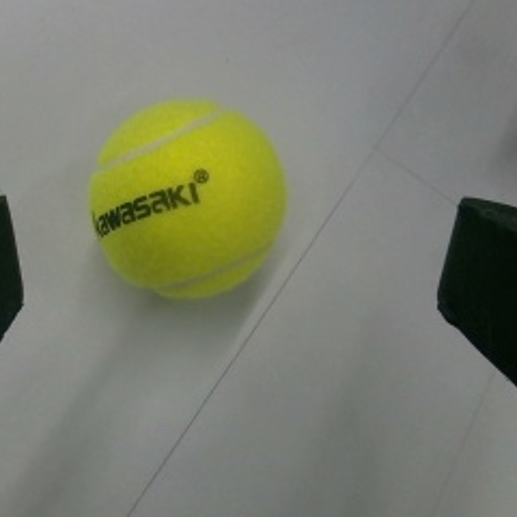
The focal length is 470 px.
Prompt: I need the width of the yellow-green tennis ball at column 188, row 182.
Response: Just about 6.2 centimetres.

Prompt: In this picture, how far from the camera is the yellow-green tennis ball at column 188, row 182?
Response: Roughly 13.0 centimetres from the viewpoint.

